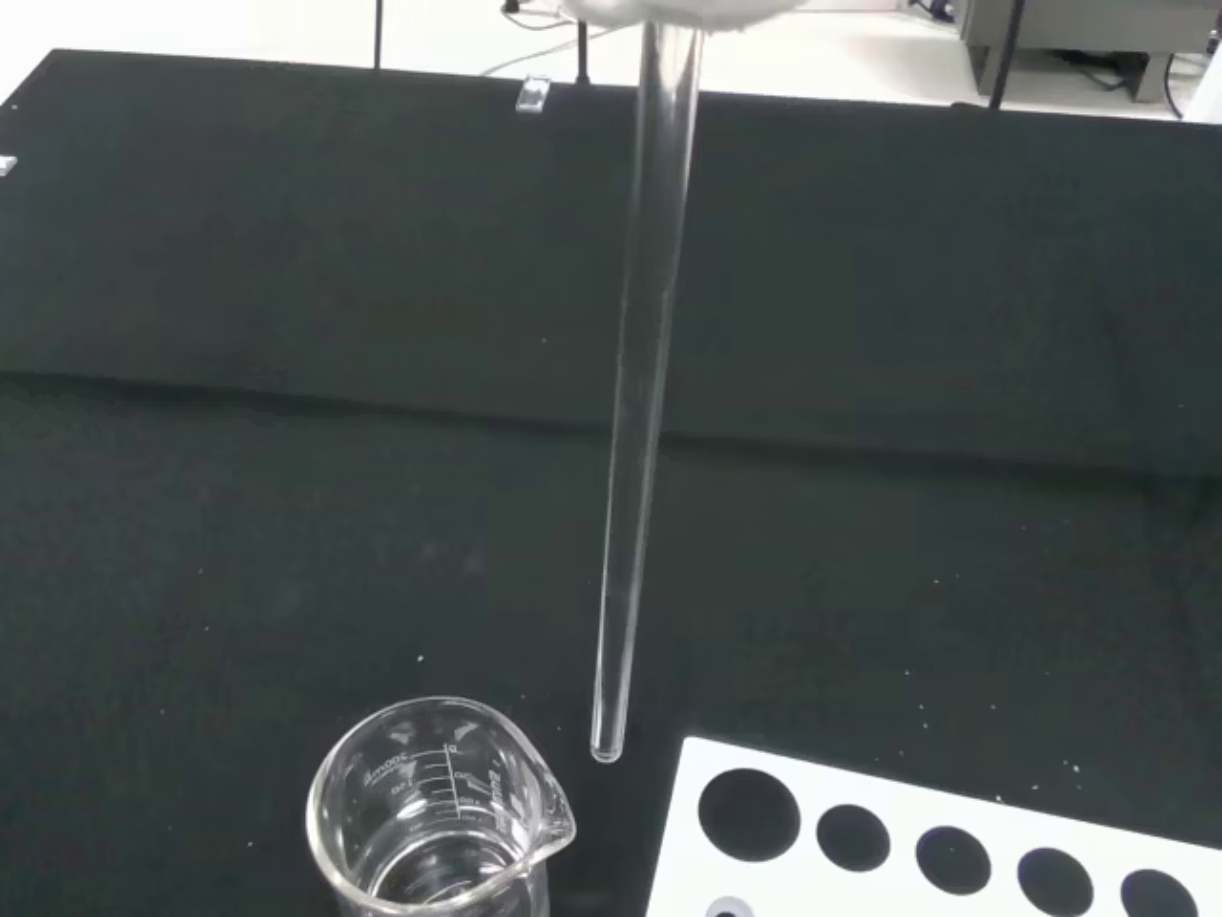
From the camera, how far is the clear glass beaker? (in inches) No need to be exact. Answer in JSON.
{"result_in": 16}
